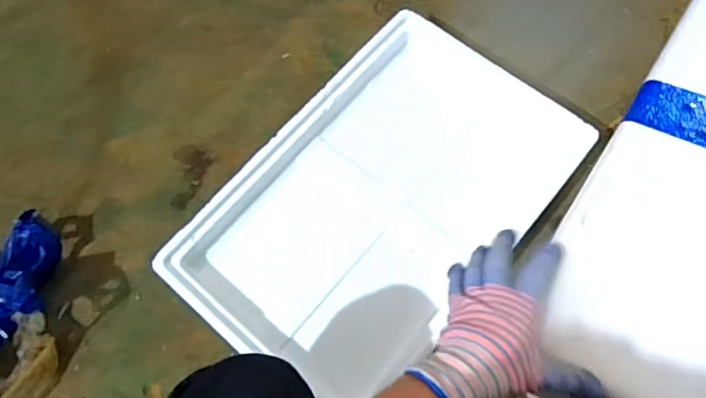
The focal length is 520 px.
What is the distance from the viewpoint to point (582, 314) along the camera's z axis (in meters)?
0.414

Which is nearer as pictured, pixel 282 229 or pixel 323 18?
pixel 282 229

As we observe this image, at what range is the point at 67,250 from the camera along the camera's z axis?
2.566 feet

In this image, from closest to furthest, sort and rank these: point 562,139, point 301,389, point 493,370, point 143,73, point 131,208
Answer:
point 493,370, point 301,389, point 562,139, point 131,208, point 143,73

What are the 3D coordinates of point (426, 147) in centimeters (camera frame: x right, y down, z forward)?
(11.1, -7.6, 76.8)

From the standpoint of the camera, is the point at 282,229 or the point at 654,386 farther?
the point at 282,229

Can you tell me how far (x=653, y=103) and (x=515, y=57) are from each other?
1.230 feet

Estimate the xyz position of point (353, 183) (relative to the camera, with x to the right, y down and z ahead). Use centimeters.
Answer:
(0.2, -2.1, 76.0)

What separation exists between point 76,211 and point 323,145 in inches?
15.31

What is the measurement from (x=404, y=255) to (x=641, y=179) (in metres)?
0.337

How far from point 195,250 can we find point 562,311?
488 millimetres

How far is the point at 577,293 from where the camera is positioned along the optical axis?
421 mm

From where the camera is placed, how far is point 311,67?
0.863 metres

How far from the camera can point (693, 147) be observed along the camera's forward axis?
0.450 meters

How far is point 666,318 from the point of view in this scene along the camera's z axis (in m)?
0.395

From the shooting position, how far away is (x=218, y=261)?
2.373 feet

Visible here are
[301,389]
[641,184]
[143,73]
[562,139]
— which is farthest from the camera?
[143,73]

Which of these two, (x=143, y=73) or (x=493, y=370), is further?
(x=143, y=73)

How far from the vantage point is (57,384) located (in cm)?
70.8

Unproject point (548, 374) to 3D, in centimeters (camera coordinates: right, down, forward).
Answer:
(15.1, 13.5, 38.8)

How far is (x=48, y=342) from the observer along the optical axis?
69.8 centimetres

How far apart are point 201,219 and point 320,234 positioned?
16.3cm

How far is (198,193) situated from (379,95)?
0.314 meters
